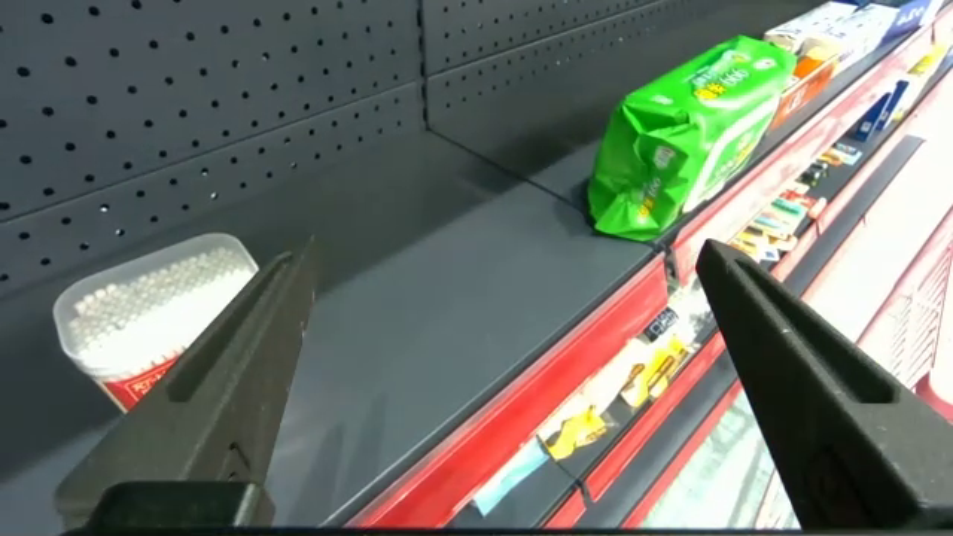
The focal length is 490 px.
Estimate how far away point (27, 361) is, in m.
0.332
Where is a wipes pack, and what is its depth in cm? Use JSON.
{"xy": [684, 133], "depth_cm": 31.8}
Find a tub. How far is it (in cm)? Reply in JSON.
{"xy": [149, 311], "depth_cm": 24.5}
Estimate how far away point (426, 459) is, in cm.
27.0
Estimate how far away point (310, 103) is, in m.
0.457
